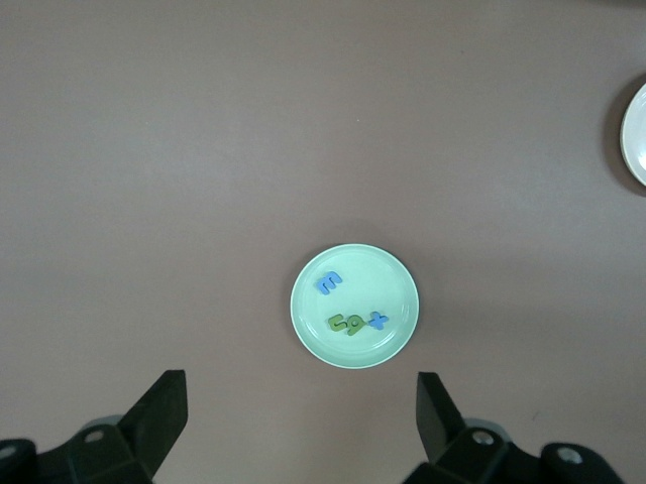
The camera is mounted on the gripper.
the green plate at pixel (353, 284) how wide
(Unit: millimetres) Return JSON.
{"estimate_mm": 199}
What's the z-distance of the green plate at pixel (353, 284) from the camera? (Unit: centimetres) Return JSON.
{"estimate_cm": 62.7}
